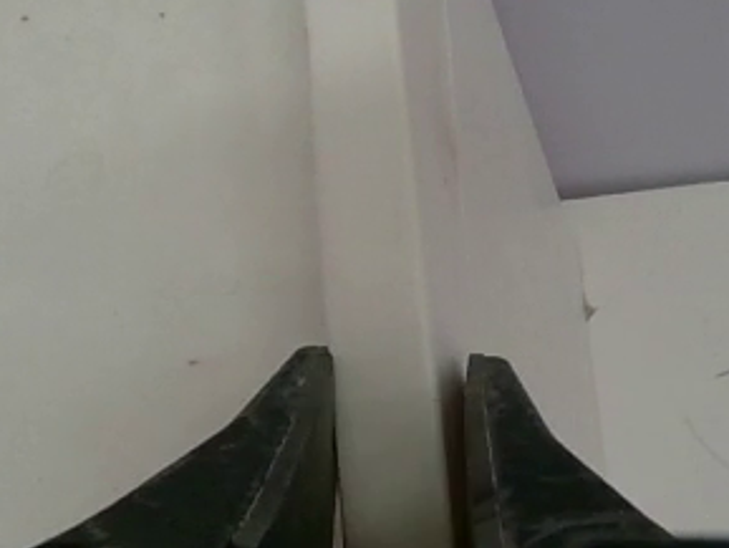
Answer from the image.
camera-to-point (536, 306) minus camera-to-point (31, 397)? ~5.4 cm
Depth-wise, point (727, 407) or point (16, 516): which comes first? Point (16, 516)
Distance of point (119, 13) from the lens? ~21.4 cm
I'd like the distance from the camera to point (1, 301). ~20.7 cm
Estimate depth: point (329, 440). ~13.0 cm
What is the true 3D distance from point (16, 516) to point (329, 440)? ~9.2 cm
What is the distance between point (536, 306) and point (727, 407), measured point to point? ~15.1 cm
